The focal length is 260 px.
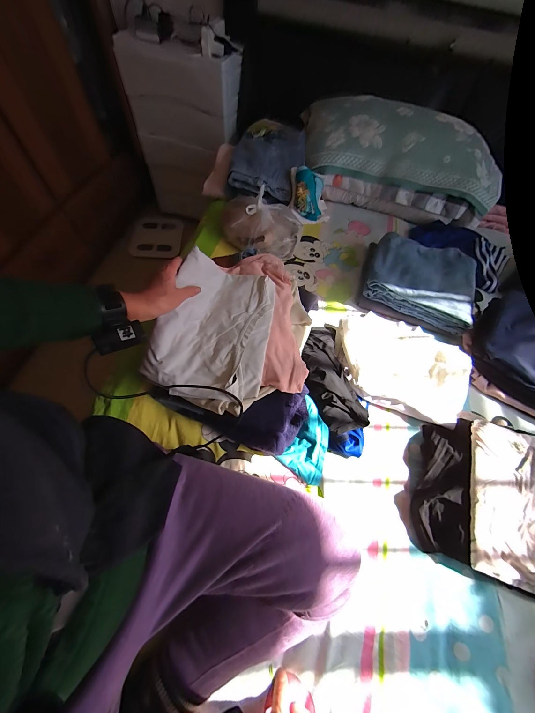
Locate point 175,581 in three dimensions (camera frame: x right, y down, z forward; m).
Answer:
(-0.126, 0.309, 0.361)

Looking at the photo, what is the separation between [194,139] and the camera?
1288 millimetres

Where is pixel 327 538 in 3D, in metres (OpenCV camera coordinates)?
(0.087, 0.264, 0.380)

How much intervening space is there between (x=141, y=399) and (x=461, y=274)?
95.4cm

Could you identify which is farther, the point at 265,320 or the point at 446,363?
the point at 446,363

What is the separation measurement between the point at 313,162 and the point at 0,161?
1.20 metres

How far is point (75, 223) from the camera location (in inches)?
50.17

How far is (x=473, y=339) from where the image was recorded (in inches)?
28.53

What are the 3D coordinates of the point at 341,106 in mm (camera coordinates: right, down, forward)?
(268, -911, 955)

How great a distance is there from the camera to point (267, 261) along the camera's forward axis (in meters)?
0.60

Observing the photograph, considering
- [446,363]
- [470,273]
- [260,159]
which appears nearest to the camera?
[446,363]

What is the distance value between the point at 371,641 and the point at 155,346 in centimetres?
62.4

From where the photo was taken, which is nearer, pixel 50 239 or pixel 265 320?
pixel 265 320

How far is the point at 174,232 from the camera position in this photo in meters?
1.74

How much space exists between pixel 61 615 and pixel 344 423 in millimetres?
498

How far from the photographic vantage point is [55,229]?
1233mm

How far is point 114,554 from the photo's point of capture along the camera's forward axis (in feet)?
0.97

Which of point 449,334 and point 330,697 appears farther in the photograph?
point 449,334

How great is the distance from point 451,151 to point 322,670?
139.2cm

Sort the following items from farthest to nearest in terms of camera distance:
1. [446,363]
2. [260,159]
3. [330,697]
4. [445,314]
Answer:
[260,159] > [445,314] > [446,363] > [330,697]

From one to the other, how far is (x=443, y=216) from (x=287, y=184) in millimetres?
579

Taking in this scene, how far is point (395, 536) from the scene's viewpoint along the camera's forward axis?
50.4cm

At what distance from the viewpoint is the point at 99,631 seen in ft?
0.93
